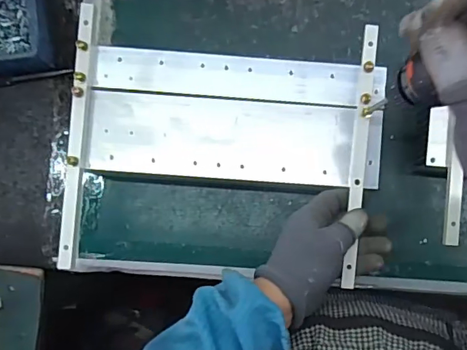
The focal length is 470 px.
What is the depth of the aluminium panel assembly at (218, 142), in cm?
44.7
